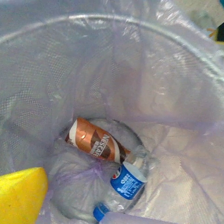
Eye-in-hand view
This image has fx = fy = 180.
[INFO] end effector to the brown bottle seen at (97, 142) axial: 21.3 cm
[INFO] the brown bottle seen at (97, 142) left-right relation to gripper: Left
